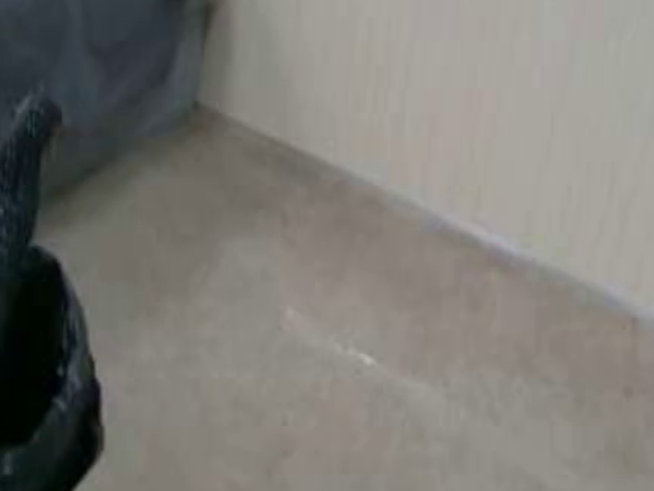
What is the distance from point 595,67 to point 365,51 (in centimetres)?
38.2

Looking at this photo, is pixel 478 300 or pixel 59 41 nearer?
pixel 59 41

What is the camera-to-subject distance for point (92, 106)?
103.4cm

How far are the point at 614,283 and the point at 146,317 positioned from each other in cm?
75.5

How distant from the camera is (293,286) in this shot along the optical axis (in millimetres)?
1054

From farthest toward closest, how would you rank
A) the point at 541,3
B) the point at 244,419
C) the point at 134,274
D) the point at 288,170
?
1. the point at 288,170
2. the point at 541,3
3. the point at 134,274
4. the point at 244,419

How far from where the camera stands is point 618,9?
43.90 inches

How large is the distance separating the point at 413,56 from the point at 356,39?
105 millimetres

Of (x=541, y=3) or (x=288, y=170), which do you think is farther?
(x=288, y=170)

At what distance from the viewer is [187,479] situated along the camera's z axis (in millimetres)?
755

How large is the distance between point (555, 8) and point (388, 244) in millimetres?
387

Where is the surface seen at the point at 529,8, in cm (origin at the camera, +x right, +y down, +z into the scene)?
(32.5, -28.4, 116.3)

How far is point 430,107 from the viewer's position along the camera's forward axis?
1.268 meters

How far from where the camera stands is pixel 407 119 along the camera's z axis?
1.288m

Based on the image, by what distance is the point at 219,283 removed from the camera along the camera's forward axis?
102.2 cm

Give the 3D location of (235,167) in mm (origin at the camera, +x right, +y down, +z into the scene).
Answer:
(-159, -102, 1294)

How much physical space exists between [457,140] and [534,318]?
0.884 ft

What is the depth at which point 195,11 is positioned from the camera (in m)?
1.282

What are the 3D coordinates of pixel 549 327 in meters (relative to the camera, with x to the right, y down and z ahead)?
(0.334, 0.092, 1.125)

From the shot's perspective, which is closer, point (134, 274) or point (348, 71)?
point (134, 274)

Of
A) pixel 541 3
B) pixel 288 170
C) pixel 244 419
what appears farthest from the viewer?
pixel 288 170

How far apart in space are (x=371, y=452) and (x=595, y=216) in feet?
1.886

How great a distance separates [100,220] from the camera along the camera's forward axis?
1.075 m
